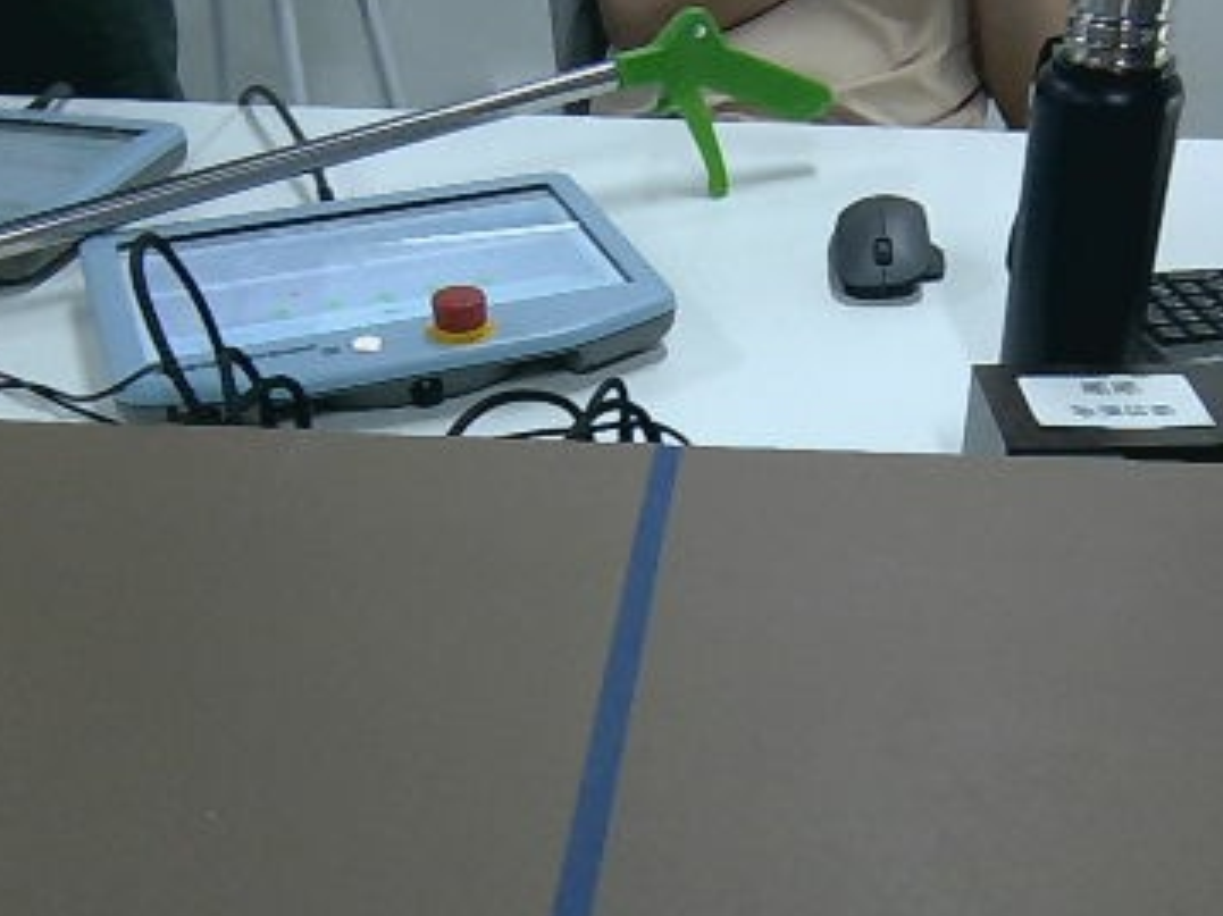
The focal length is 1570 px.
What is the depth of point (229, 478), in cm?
56.4
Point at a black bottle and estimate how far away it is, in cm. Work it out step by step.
Location: (1108, 86)
Endpoints: (1028, 156), (1165, 182)
Apparent span = √((1165 − 1028)² + (182 − 156)²) = 139 px
Actual span ≈ 6.4 cm
Distance = focal length × actual span ÷ apparent span = 1570 × 6.4 ÷ 139 = 72.3 cm
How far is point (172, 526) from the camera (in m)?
0.54
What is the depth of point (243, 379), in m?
0.76
